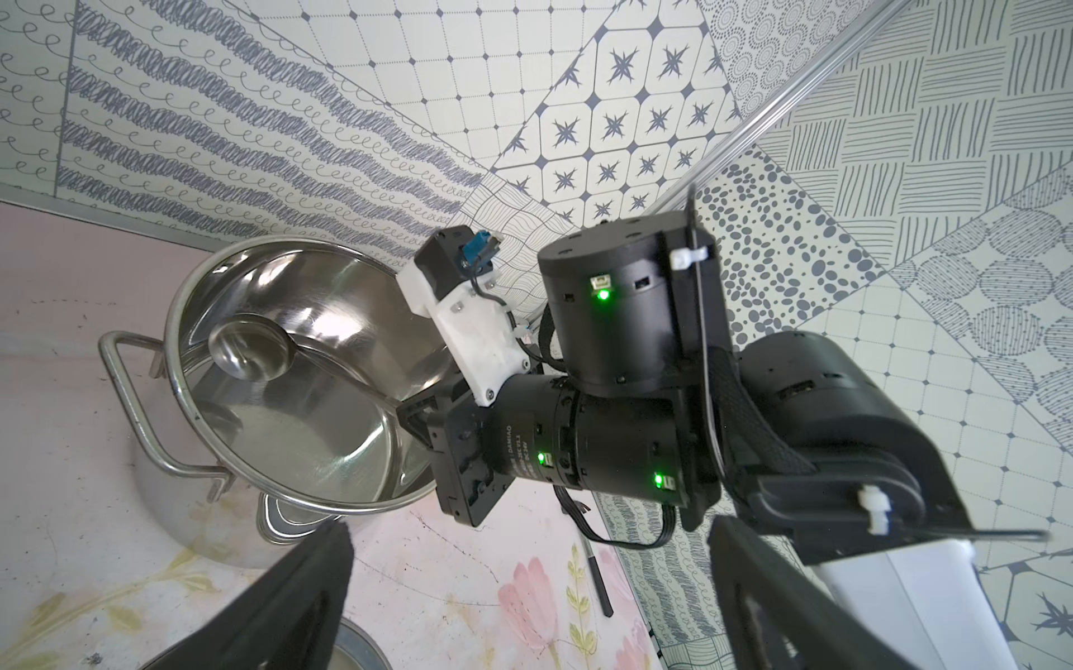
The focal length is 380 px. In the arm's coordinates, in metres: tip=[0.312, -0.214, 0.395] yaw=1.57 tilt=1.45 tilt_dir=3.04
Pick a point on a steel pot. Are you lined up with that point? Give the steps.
Steel pot: pixel (288, 452)
Going straight down, the gripper lands: below the image
Gap right in the image ~ -0.039 m
Gap up in the image ~ 0.213 m
Image right, in the arm's axes = (cos(yaw), sin(yaw)) = (cos(1.57), sin(1.57)) = (0.001, 1.000)
Image up, in the arm's axes = (-sin(yaw), cos(yaw)) = (-1.000, 0.001)
Move = gap right * image right + gap up * image up = -0.039 * (0.001, 1.000) + 0.213 * (-1.000, 0.001) = (-0.213, -0.039) m
New position = tip + move = (0.312, -0.214) + (-0.213, -0.039) = (0.099, -0.253) m
Distance to move = sqrt((-0.213)**2 + (-0.039)**2) = 0.217 m
Lined up (within 0.02 m)? 0.217 >= 0.02, so no
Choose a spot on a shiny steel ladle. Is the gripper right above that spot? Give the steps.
Shiny steel ladle: pixel (251, 345)
Going straight down, the gripper lands: below the image
Gap right in the image ~ -0.122 m
Gap up in the image ~ 0.244 m
Image right, in the arm's axes = (cos(yaw), sin(yaw)) = (cos(1.57), sin(1.57)) = (0.001, 1.000)
Image up, in the arm's axes = (-sin(yaw), cos(yaw)) = (-1.000, 0.001)
Move = gap right * image right + gap up * image up = -0.122 * (0.001, 1.000) + 0.244 * (-1.000, 0.001) = (-0.244, -0.122) m
New position = tip + move = (0.312, -0.214) + (-0.244, -0.122) = (0.068, -0.336) m
Distance to move = sqrt((-0.244)**2 + (-0.122)**2) = 0.273 m
Lined up (within 0.02 m)? 0.273 >= 0.02, so no
